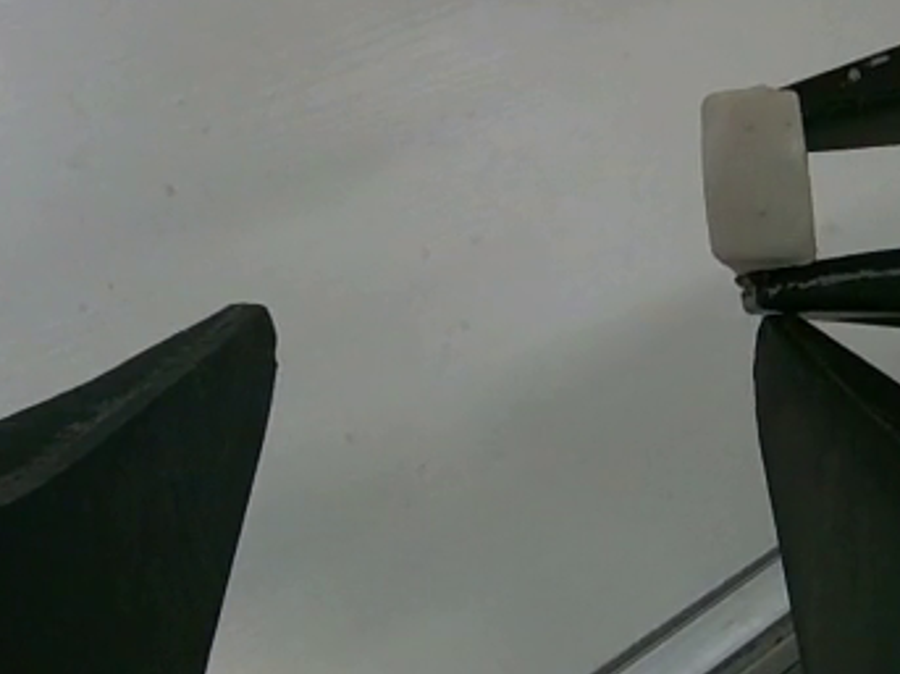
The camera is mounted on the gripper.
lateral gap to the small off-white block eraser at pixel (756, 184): right: 1.2 in
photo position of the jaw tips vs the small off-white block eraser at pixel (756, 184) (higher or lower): lower
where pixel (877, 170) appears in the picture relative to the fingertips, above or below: above
